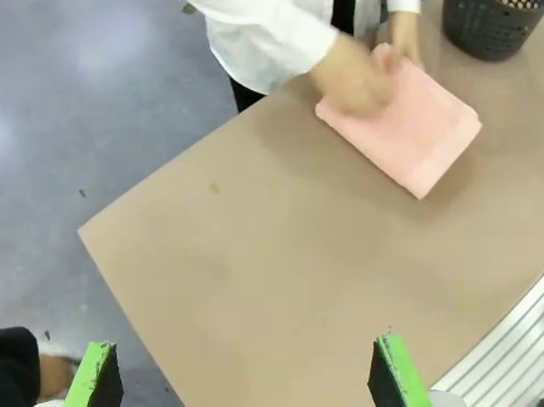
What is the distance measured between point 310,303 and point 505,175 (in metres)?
0.446

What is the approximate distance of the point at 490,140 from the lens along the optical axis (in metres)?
0.820

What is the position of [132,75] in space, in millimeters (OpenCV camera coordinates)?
(-666, -621, 2061)

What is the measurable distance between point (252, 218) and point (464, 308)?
0.397 meters

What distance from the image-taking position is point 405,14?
786 mm

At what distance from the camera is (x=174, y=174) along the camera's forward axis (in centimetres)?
83.3

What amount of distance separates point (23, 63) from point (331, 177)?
7.025ft

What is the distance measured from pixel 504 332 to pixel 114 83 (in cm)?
193.6

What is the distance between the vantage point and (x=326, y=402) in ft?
2.182

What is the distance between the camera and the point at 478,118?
76.8 cm

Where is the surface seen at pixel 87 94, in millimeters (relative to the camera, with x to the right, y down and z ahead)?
(-890, -537, 2039)

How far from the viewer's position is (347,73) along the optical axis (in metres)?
0.703

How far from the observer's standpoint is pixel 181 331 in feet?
2.361

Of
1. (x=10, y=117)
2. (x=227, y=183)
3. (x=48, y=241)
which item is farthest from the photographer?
(x=10, y=117)

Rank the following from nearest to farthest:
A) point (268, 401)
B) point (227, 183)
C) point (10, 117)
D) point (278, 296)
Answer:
point (268, 401) < point (278, 296) < point (227, 183) < point (10, 117)

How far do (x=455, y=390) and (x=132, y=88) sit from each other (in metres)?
1.846

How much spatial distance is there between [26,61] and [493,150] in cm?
234.2

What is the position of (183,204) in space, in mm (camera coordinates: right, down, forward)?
(-159, 2, 807)

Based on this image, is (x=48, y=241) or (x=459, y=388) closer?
(x=459, y=388)

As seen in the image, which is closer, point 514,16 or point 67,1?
point 514,16

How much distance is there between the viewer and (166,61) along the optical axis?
207.6 centimetres

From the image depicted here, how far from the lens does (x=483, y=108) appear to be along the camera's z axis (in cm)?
85.1

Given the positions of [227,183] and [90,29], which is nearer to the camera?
[227,183]
